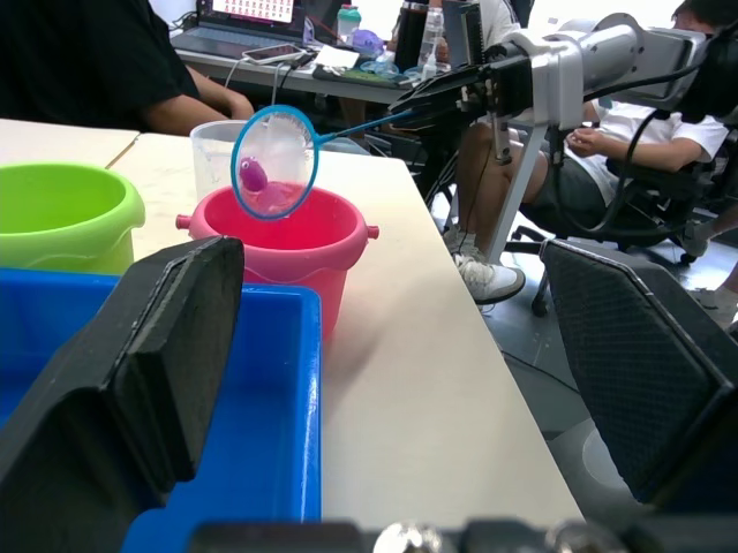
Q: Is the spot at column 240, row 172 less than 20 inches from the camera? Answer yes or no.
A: Yes.
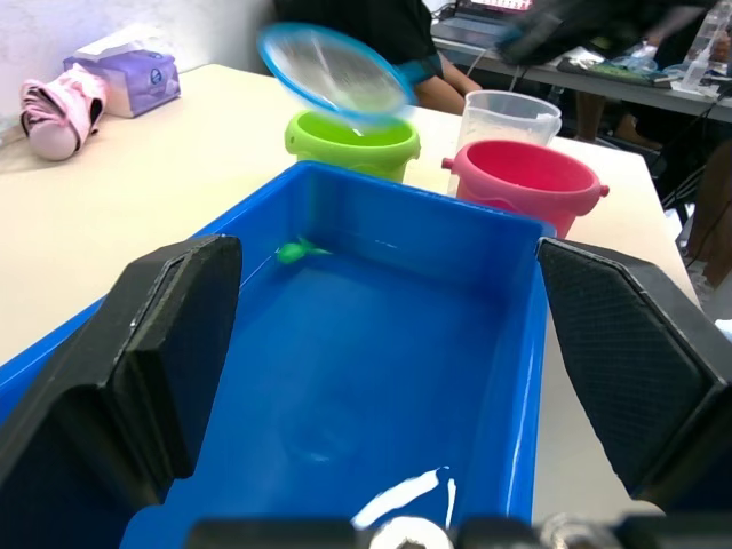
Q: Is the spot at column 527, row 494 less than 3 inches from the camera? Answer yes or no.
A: No.
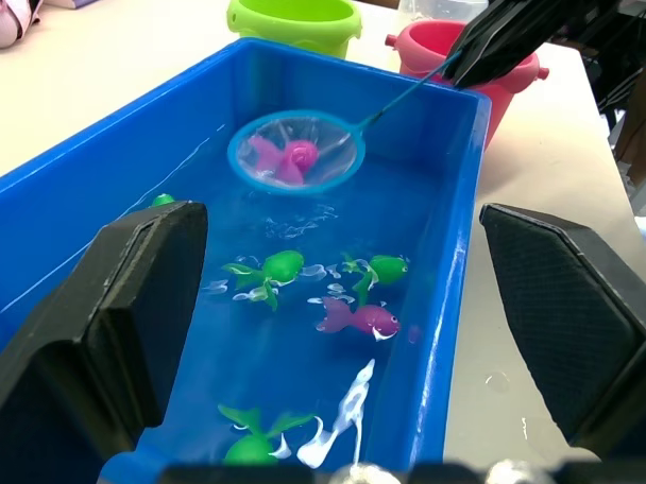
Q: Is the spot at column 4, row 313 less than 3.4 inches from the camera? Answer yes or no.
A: No.
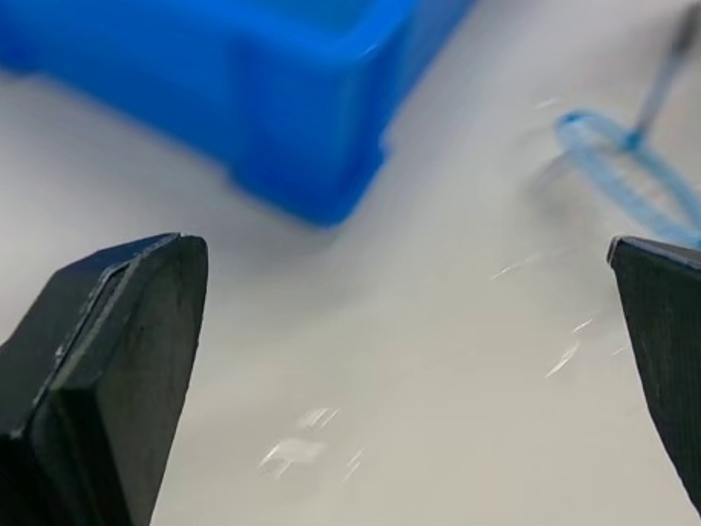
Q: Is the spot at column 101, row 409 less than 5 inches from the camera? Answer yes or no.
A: Yes.
